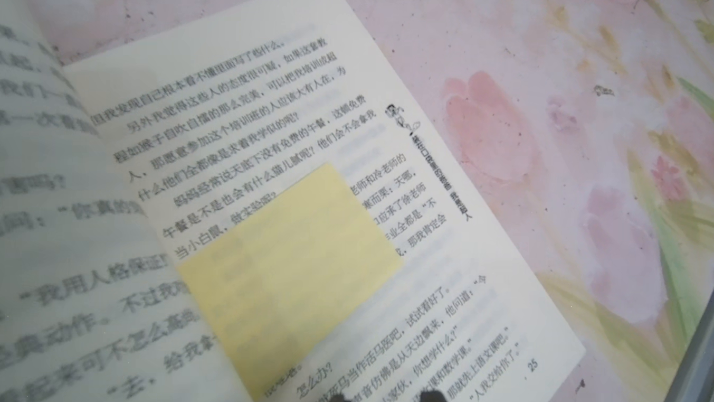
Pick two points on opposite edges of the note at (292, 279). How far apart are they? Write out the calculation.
Actual span ≈ 5.2 cm
Edge pixels: (249, 216), (329, 332)
Span in the image = √((329 - 249)² + (332 - 216)²) = 141 px
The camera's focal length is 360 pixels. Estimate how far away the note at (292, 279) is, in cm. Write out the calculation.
Depth = focal length × actual span / span in the image = 360 × 5.2 / 141 = 13.3 cm
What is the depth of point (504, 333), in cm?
16.2
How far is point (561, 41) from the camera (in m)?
0.230
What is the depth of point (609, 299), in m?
0.190
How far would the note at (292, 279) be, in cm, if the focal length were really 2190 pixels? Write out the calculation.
Depth = focal length × actual span / span in the image = 2190 × 5.2 / 141 = 80.8 cm
